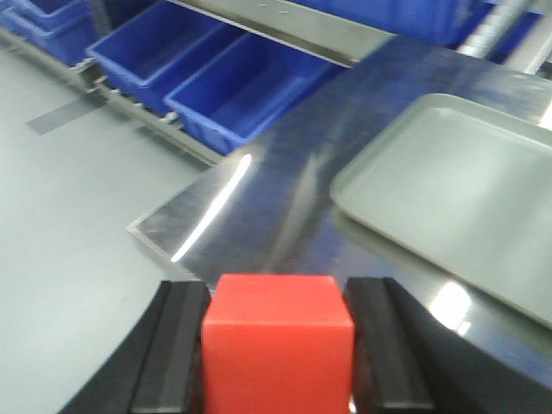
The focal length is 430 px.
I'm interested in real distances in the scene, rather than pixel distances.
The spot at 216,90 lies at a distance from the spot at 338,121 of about 89.3 cm.
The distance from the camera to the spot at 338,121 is 53.3 cm.
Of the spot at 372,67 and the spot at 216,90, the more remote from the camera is the spot at 216,90.
